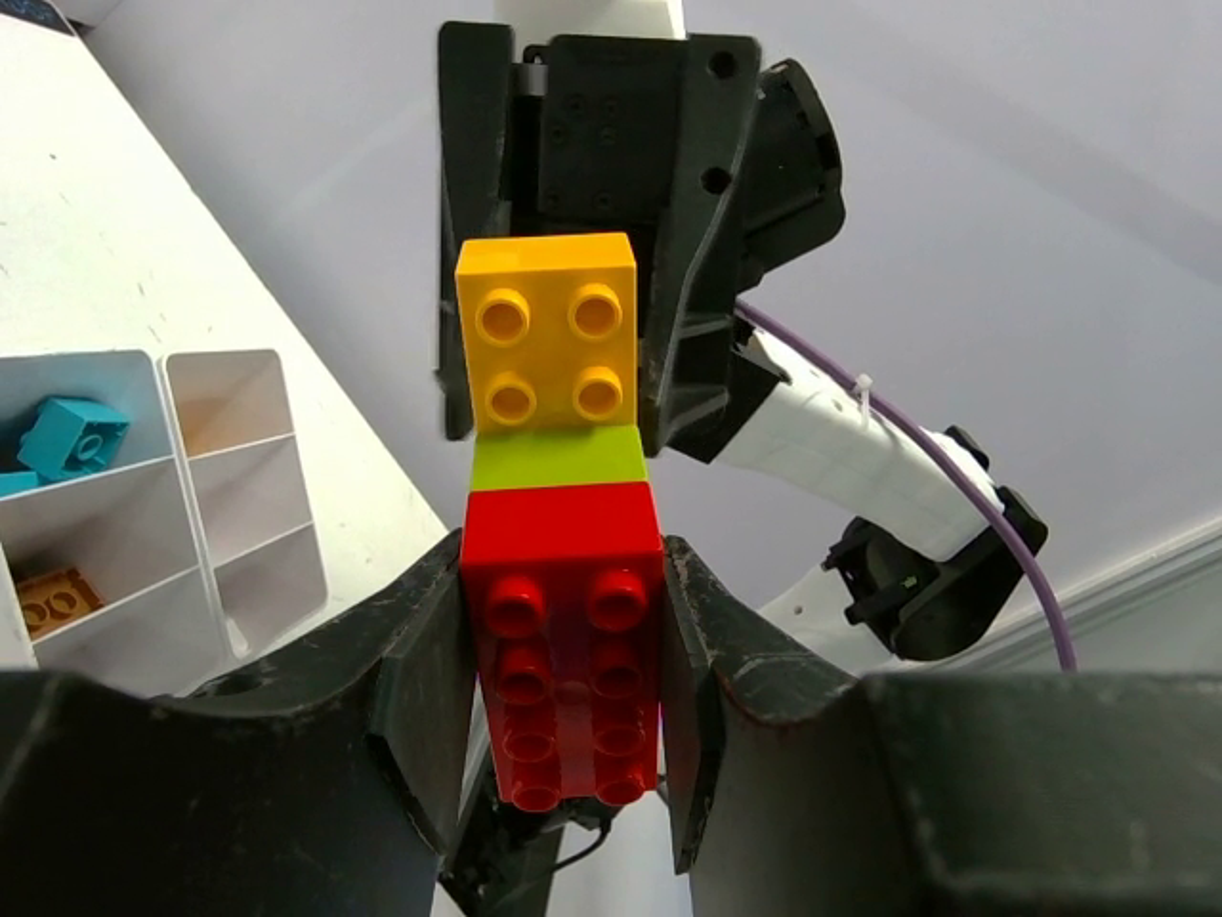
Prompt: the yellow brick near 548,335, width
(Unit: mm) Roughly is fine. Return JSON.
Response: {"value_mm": 31}

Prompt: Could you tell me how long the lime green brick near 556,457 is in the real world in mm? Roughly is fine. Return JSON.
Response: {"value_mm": 31}

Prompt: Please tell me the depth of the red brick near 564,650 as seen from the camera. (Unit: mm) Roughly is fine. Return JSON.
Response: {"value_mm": 129}

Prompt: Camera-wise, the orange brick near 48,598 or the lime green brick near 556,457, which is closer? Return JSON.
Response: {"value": "lime green brick"}

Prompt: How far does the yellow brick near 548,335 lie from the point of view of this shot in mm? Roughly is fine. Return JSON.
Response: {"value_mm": 134}

